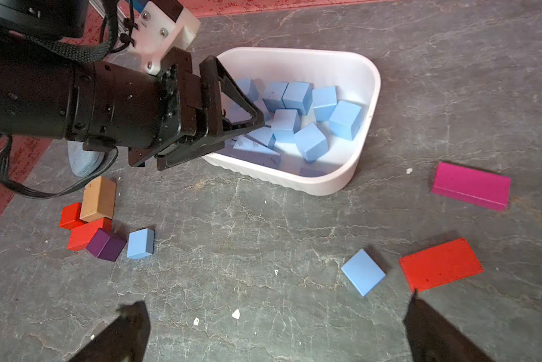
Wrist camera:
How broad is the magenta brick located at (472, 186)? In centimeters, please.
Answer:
Around 3.3 centimeters across.
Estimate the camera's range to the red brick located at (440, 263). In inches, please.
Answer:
Estimated at 9.3 inches.
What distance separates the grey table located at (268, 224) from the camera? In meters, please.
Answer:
The camera is 0.319 meters from the grey table located at (268, 224).
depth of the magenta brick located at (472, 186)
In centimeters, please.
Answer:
Depth: 25.7 centimeters.
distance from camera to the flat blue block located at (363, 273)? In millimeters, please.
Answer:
The camera is 252 millimeters from the flat blue block located at (363, 273).
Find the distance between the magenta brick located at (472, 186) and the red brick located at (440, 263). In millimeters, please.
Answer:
About 79 millimeters.
